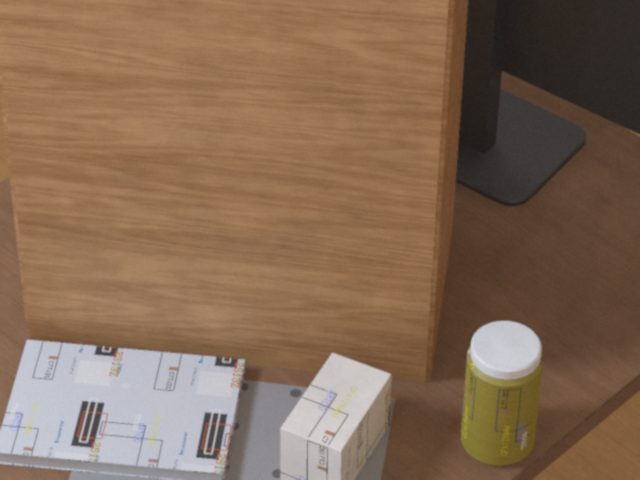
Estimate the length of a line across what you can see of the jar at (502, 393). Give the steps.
Physical size ≈ 7.5 cm
Edges: (464, 390), (538, 396)
Size in pixels = √((538 − 464)² + (396 − 390)²) = 74 px
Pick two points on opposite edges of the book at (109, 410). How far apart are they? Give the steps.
Physical size ≈ 24.0 cm
Edges: (9, 401), (234, 422)
Size in pixels = √((234 − 9)² + (422 − 401)²) = 226 px
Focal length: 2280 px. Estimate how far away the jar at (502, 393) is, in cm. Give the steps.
Depth = focal length × physical size ÷ size in pixels = 2280 × 7.5 ÷ 74 = 231.1 cm
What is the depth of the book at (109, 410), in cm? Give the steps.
Depth = focal length × physical size ÷ size in pixels = 2280 × 24.0 ÷ 226 = 242.1 cm
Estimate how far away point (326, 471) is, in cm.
230.8
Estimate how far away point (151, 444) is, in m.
2.362
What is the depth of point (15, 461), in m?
2.361
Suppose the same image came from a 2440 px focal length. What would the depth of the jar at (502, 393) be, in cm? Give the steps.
Depth = focal length × physical size ÷ size in pixels = 2440 × 7.5 ÷ 74 = 247.3 cm
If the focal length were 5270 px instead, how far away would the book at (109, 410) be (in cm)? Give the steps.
Depth = focal length × physical size ÷ size in pixels = 5270 × 24.0 ÷ 226 = 559.6 cm
